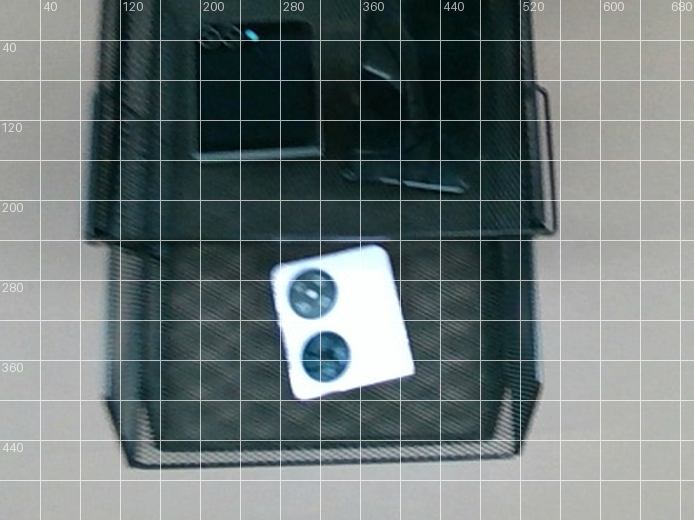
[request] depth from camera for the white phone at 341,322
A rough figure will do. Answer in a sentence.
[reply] Relative to the camera, the white phone at 341,322 sits at a depth of 427 mm.
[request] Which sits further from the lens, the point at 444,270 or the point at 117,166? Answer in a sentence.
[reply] Of the point at 117,166 and the point at 444,270, the more remote from the camera is the point at 444,270.
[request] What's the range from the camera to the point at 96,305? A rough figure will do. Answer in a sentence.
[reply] The camera is separated from the point at 96,305 by 519 mm.
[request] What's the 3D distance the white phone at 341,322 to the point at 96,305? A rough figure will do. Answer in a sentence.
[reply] The white phone at 341,322 and the point at 96,305 sit about 205 mm from each other.
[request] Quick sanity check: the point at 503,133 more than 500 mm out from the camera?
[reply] No
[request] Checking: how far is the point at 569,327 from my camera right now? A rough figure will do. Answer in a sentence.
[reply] The depth of the point at 569,327 is 509 mm.
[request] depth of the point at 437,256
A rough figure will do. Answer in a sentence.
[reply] Measured from the camera, the point at 437,256 is 516 mm away.
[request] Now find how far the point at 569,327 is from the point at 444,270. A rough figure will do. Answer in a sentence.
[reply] The point at 444,270 and the point at 569,327 are 106 mm apart.
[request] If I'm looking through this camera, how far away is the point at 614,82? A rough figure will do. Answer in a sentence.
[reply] In this image, the depth of the point at 614,82 is roughly 528 mm.
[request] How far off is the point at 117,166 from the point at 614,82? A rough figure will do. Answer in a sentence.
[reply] The distance of the point at 614,82 from the point at 117,166 is about 386 mm.
